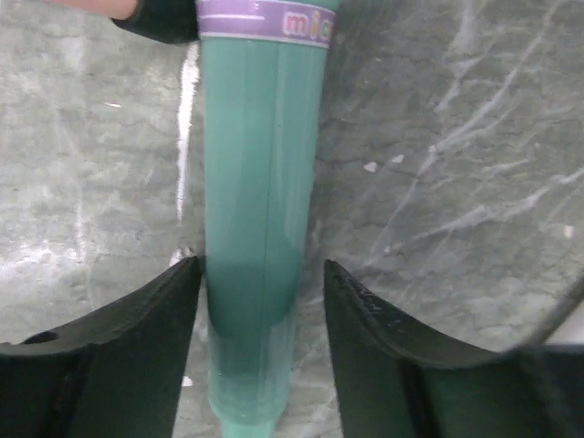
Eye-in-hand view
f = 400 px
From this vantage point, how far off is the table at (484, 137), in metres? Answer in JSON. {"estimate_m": 0.152}
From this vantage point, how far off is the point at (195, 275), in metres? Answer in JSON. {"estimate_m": 0.143}
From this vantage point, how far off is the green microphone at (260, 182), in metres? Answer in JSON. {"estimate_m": 0.111}
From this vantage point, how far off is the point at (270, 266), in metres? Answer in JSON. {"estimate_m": 0.123}
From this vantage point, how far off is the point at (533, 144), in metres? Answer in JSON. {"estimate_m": 0.156}
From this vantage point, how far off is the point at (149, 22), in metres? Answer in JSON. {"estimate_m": 0.104}
